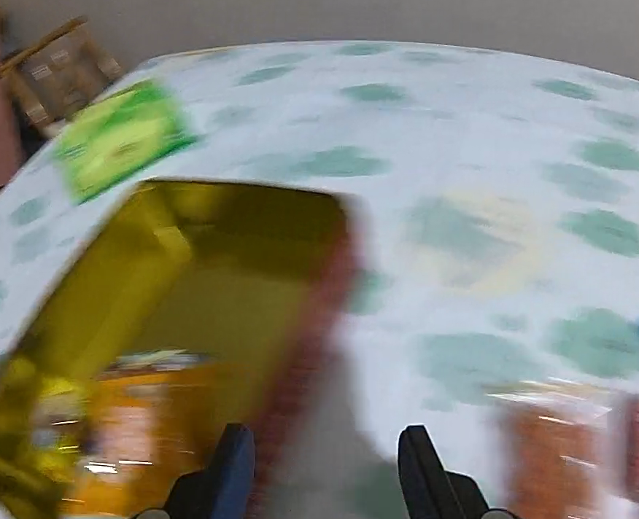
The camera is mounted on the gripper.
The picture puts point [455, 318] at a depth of 0.240 m.
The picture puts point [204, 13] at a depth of 1.275 m.
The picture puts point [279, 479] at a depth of 0.198 m.
